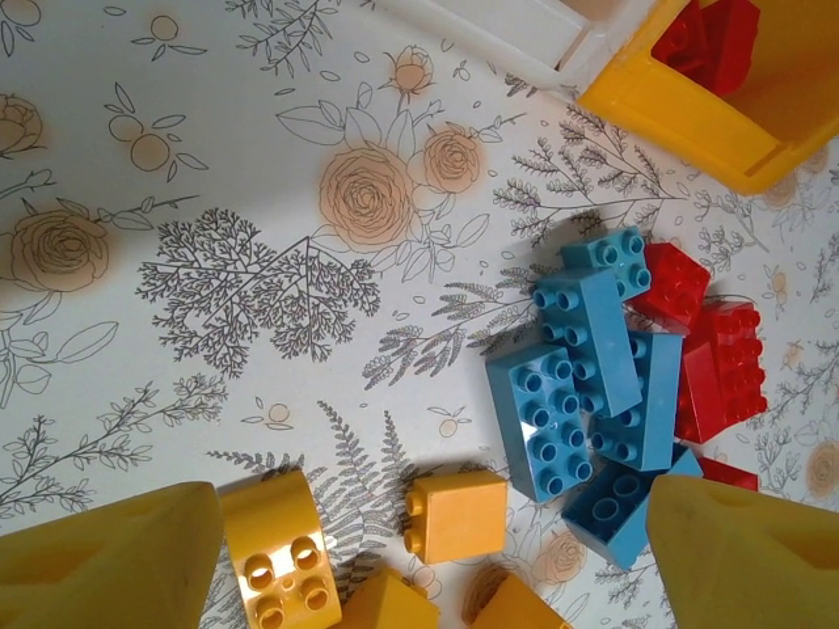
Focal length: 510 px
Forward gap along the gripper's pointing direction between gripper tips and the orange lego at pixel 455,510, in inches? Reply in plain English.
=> The fingertips would come level with the orange lego at pixel 455,510 after a forward move of 3.3 in.
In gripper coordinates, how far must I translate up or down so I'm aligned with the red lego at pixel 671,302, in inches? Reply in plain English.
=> In the gripper frame, the vertical correction needed to align with the red lego at pixel 671,302 is 1.2 in down.
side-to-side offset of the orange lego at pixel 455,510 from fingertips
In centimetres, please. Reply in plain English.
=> Measured left/right from the fingertips, the orange lego at pixel 455,510 sits 1.1 cm to the right.
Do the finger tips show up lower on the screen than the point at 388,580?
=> No.
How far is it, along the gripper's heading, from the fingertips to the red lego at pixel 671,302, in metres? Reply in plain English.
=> Along the gripper's pointing direction, the red lego at pixel 671,302 lies ahead of the fingertips by 0.158 m.
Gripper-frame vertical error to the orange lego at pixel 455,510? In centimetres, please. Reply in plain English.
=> For the arm to point straight at the orange lego at pixel 455,510, its up/down shift in gripper coordinates is 9.3 cm down.
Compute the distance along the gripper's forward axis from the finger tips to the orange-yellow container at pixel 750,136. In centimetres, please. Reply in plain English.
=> The remaining forward travel before the fingers are even with the orange-yellow container at pixel 750,136 is 17.6 cm.
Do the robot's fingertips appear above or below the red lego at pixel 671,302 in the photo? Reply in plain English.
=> In the photo, the robot's fingertips are below the red lego at pixel 671,302.
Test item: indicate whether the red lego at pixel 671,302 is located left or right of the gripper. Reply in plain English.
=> The lateral correction needed for the red lego at pixel 671,302 is to the right.
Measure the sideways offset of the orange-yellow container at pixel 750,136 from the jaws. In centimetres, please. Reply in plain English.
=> Compared with the fingertips, the orange-yellow container at pixel 750,136 sits off to the side by 14.8 cm to the right.
